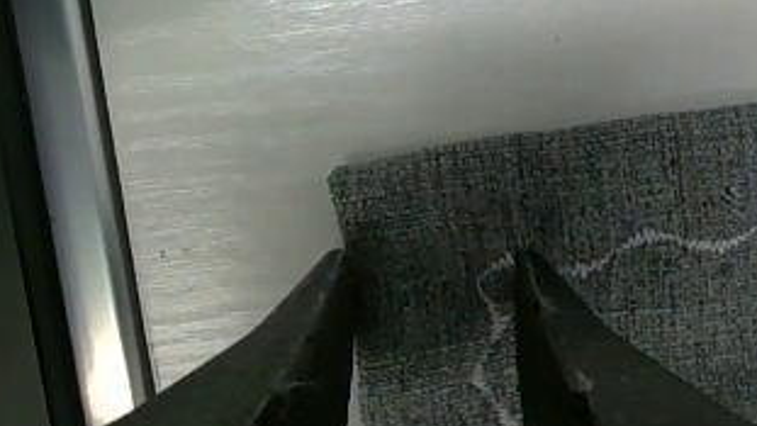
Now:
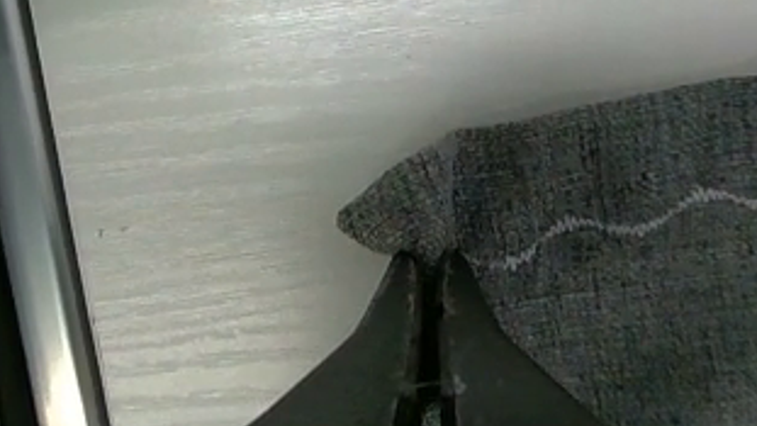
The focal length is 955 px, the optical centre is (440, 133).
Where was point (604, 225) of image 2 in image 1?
[684, 240]
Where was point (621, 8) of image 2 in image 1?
[715, 27]
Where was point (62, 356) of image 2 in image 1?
[118, 383]
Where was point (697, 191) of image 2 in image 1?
out of view
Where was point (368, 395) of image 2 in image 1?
on the gripper
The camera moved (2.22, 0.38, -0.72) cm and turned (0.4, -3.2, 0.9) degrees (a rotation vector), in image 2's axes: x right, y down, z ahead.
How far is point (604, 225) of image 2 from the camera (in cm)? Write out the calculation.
Same point in image 1: (684, 240)
Lens distortion: small
With the camera's turn undone = (684, 240) rotated by (-0.4, 3.2, -0.9) degrees = (744, 244)
Parallax in x = 744 − 604 = 140 px
Pixels from centre = 744 − 440 = 304 px
Depth = (focal length × move right − pixels from centre × move ahead) ÷ parallax = (955 × 2.22 − 304 × (-0.72)) ÷ 140 = (2120.1 − (-218.88)) ÷ 140 = 2338.98 ÷ 140 = 16.7 cm
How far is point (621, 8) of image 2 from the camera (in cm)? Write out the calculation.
Same point in image 1: (715, 27)
Lens distortion: small
With the camera's turn undone = (715, 27) rotated by (-0.4, 3.2, -0.9) degrees = (772, 27)
Parallax in x = 772 − 621 = 151 px
Pixels from centre = 772 − 440 = 332 px
Depth = (focal length × move right − pixels from centre × move ahead) ÷ parallax = (955 × 2.22 − 332 × (-0.72)) ÷ 151 = (2120.1 − (-239.04)) ÷ 151 = 2359.14 ÷ 151 = 15.6 cm
